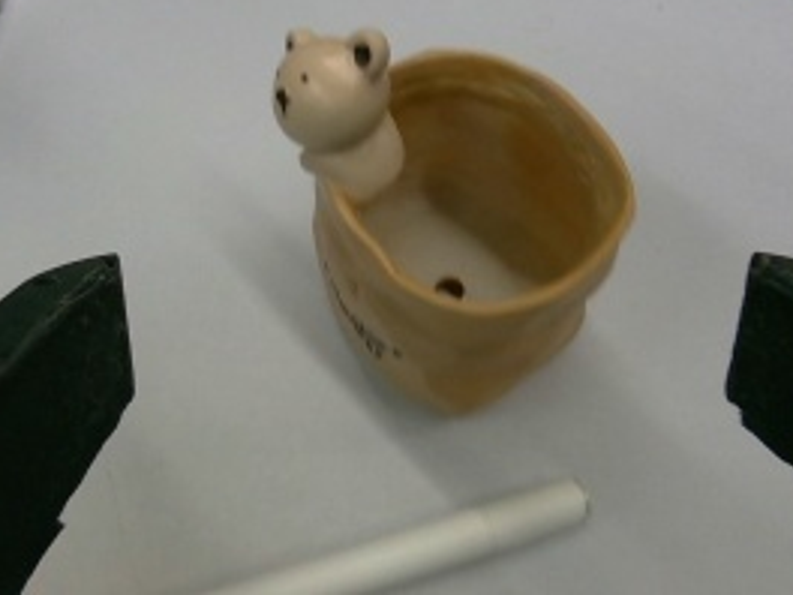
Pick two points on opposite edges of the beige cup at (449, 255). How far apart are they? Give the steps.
Physical span ~ 8.8 cm
Edge pixels: (378, 368), (556, 86)
Span in pixels = sqrt((556 - 378)**2 + (368 - 86)**2) = 333 px
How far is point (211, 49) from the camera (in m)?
0.292
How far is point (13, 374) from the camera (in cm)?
6.7
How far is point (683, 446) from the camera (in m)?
0.190
